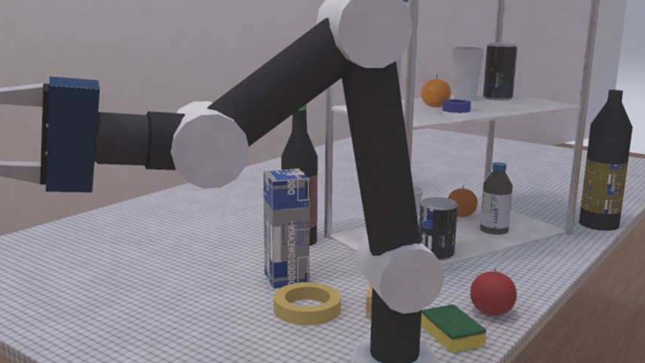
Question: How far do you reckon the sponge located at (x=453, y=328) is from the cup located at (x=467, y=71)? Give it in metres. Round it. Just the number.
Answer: 0.6

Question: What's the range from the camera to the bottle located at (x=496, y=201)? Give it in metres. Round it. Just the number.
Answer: 1.5

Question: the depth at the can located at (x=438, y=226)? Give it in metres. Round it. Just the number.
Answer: 1.3

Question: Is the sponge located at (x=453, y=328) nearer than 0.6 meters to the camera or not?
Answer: nope

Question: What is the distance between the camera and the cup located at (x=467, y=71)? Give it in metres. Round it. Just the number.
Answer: 1.4

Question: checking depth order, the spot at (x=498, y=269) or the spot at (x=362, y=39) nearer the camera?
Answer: spot at (x=362, y=39)

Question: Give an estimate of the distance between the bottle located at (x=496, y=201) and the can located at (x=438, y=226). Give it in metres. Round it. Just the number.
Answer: 0.2

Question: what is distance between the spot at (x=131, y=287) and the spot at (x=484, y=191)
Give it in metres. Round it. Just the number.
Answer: 0.8

